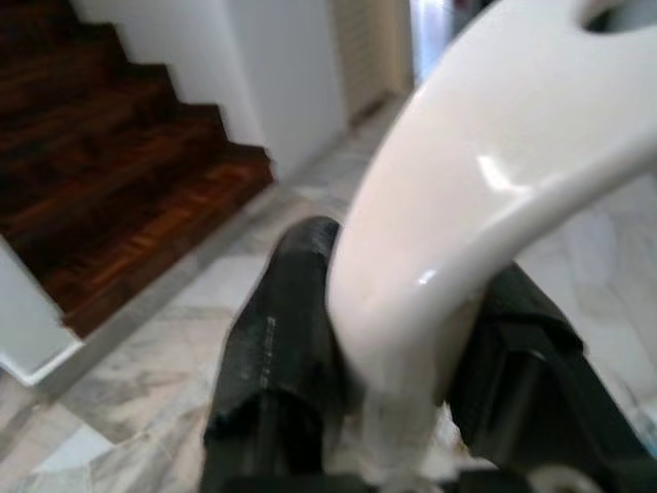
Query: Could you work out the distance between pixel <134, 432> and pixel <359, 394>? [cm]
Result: Approximately 111.6 cm
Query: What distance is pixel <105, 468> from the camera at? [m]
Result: Approximately 0.931 m
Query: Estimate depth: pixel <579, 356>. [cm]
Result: Approximately 6.7 cm
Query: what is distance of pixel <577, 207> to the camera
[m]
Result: Approximately 0.062 m
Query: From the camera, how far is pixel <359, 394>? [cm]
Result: Approximately 6.4 cm
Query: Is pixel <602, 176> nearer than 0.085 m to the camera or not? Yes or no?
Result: Yes
